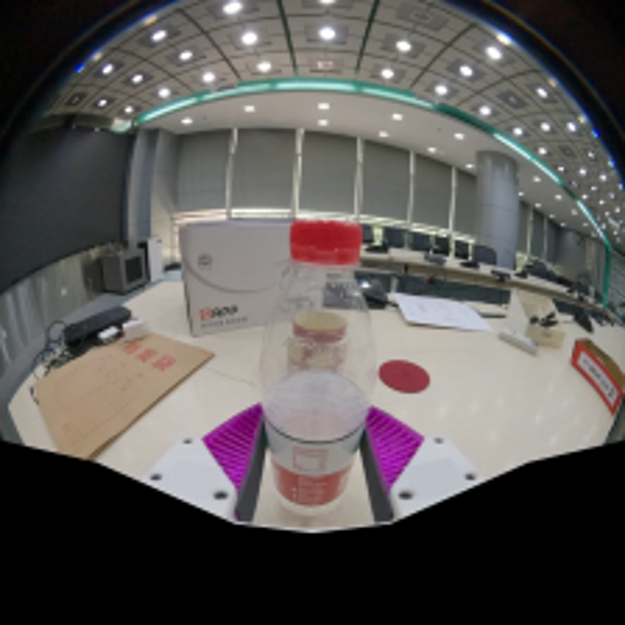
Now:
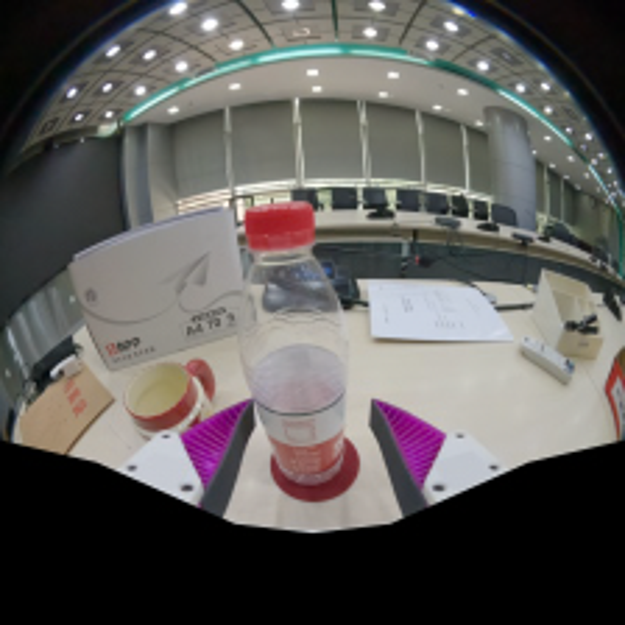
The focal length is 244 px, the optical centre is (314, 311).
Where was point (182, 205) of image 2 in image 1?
[179, 219]
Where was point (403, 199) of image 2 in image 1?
[389, 237]
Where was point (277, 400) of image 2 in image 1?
moved
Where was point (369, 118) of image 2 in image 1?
[366, 156]
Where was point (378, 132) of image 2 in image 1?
[372, 170]
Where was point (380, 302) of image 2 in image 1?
[405, 304]
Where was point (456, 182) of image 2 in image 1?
[440, 223]
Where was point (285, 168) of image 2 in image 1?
[282, 197]
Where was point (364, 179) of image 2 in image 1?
[354, 215]
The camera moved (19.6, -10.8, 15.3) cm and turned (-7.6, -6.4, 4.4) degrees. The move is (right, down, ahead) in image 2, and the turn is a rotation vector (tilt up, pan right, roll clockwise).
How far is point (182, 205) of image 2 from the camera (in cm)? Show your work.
Same point in image 1: (179, 219)
Lens distortion: too large to triangulate
Depth ~ 429.9 cm
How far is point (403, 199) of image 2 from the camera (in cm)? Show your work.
Same point in image 1: (389, 237)
Lens distortion: too large to triangulate
Depth ~ 429.9 cm
